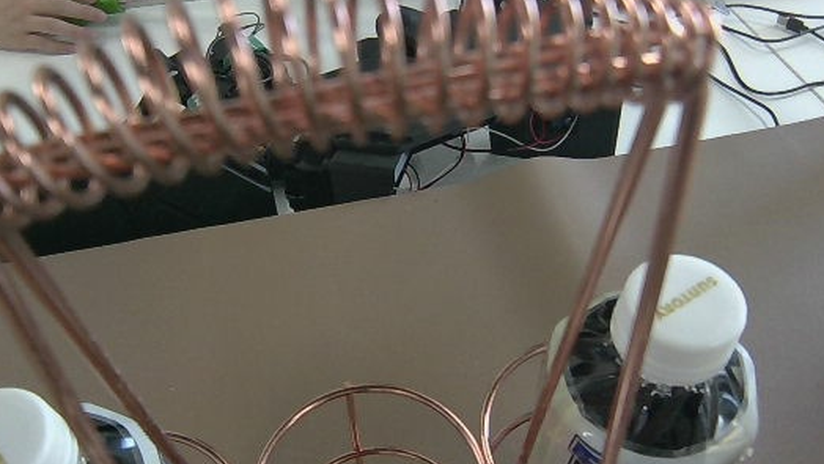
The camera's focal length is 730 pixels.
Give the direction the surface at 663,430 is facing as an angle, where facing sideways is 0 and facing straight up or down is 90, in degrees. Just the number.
45
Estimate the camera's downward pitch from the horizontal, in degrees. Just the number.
47
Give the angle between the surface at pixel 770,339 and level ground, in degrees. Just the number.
0
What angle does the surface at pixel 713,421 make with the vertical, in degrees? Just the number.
45
